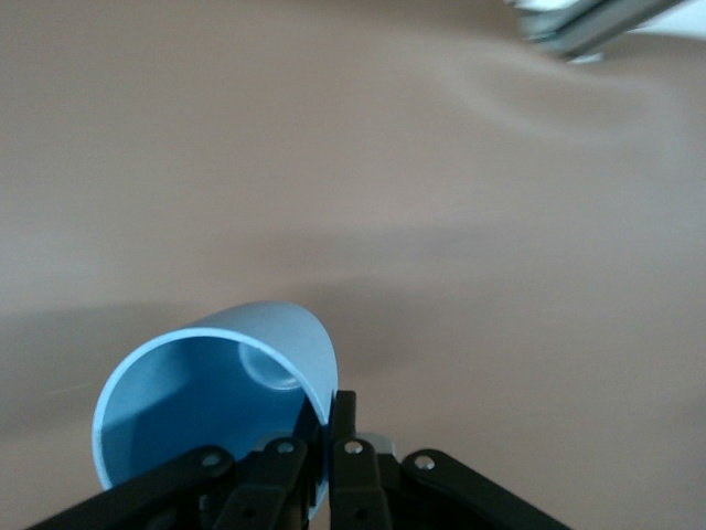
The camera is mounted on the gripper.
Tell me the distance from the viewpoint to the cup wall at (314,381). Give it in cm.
About 13.6cm.
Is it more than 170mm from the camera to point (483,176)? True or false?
True.
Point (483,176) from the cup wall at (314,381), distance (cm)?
About 32.4cm.
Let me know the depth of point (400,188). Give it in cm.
About 37.5cm.
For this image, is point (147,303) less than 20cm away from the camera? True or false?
False.
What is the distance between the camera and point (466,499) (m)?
About 0.096m.
